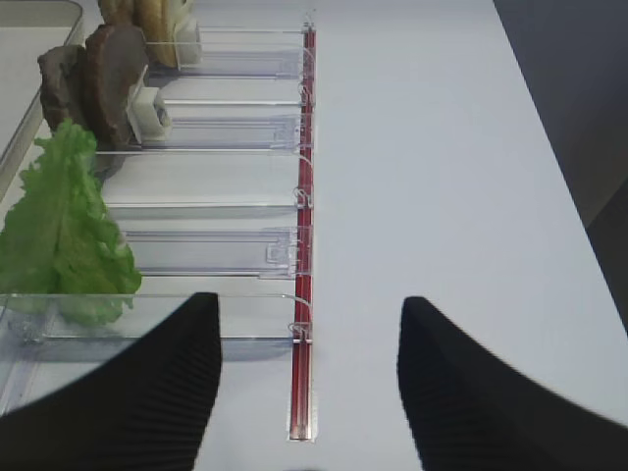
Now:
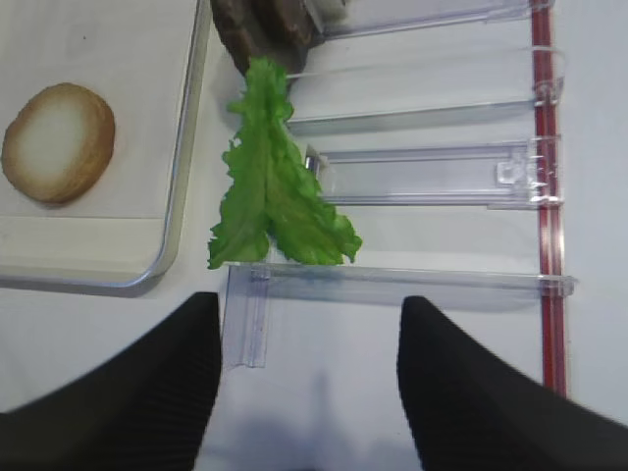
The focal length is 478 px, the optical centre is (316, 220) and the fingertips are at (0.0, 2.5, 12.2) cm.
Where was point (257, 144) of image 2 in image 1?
[58, 182]
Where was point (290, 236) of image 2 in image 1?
[74, 290]
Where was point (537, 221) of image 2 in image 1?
[294, 288]
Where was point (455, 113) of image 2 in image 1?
[240, 209]
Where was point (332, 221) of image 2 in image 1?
[114, 246]
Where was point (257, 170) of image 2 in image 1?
[53, 207]
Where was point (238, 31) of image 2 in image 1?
[61, 110]
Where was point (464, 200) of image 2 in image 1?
[239, 272]
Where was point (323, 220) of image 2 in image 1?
[106, 248]
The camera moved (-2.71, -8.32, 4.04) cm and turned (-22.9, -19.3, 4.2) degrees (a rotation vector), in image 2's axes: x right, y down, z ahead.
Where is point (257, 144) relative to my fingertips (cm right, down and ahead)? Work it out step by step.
In image 1: (58, 182)
Lens distortion: small
Without the rotation = (58, 182) rotated by (22.9, 19.3, -4.2) degrees = (216, 2)
Shift in y = 2 - 144 = -142 px
Pixels from centre = 2 - 220 = -218 px
Depth = (focal length · move down - pixels from centre · move ahead) / shift = (478 · (-8.32) - (-218) · 4.04) / (-142) = (-3976.96 - (-880.72)) / (-142) = -3096.24 / (-142) = 21.8 cm
Right of the camera = (x - centre x) · depth / focal length = (257 - 316) · 21.8 / 478 = -2.7 cm
Down from the camera = (y - centre y) · depth / focal length = (144 - 220) · 21.8 / 478 = -3.5 cm
Offset = (right, down, depth) - fingertips = (-2.7, -3.5, 21.8) - (0.0, 2.5, 12.2) = (-2.7, -6.0, 9.6) cm
Is that point where the fingertips would close? no
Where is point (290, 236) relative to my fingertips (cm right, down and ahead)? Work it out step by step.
In image 1: (74, 290)
Lens distortion: small
Without the rotation = (74, 290) rotated by (22.9, 19.3, -4.2) degrees = (250, 107)
Shift in y = 107 - 236 = -129 px
Pixels from centre = 107 - 220 = -113 px
Depth = (focal length · move down - pixels from centre · move ahead) / shift = (478 · (-8.32) - (-113) · 4.04) / (-129) = (-3976.96 - (-456.52)) / (-129) = -3520.44 / (-129) = 27.3 cm
Right of the camera = (x - centre x) · depth / focal length = (290 - 316) · 27.3 / 478 = -1.5 cm
Down from the camera = (y - centre y) · depth / focal length = (236 - 220) · 27.3 / 478 = 0.9 cm
Offset = (right, down, depth) - fingertips = (-1.5, 0.9, 27.3) - (0.0, 2.5, 12.2) = (-1.5, -1.6, 15.1) cm
Is that point where the fingertips would close? no
